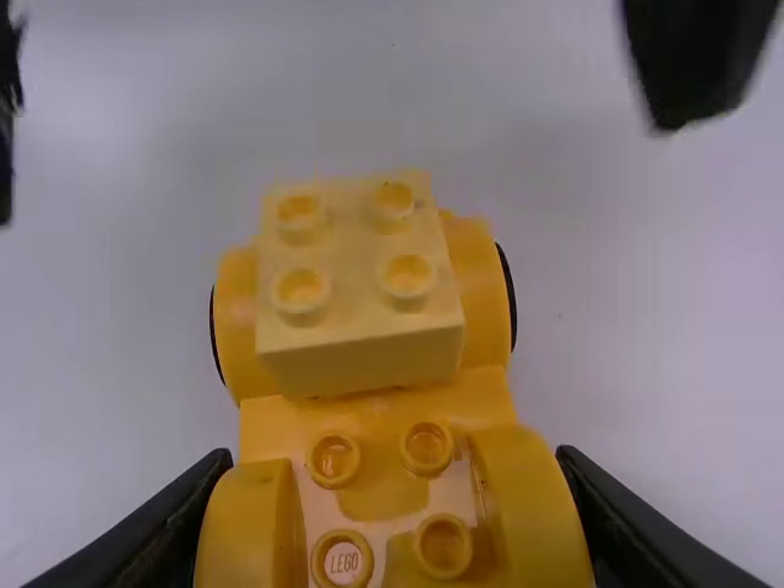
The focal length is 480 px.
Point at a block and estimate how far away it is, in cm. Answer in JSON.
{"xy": [360, 312], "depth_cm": 7.8}
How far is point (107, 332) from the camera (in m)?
0.125
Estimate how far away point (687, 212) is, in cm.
13.7
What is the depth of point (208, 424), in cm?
11.2
